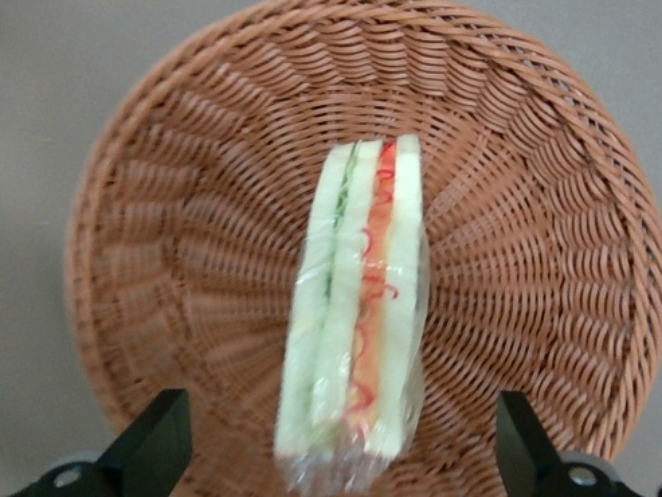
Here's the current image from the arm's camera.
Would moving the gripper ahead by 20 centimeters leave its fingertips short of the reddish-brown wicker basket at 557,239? No.
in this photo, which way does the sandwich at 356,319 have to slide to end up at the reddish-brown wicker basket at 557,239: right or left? Right.
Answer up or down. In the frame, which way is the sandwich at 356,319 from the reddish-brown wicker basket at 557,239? Down.
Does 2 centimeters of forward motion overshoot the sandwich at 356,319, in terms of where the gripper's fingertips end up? No.
